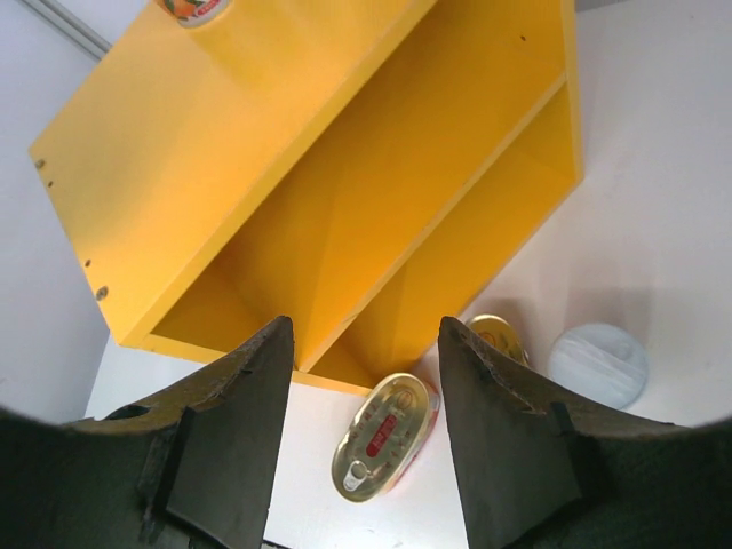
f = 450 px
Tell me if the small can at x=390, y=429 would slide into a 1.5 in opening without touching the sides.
Nope.
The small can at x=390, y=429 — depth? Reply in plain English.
The small can at x=390, y=429 sits about 18.6 in away.
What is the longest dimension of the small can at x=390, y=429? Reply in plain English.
Best guess, 5.7 in.
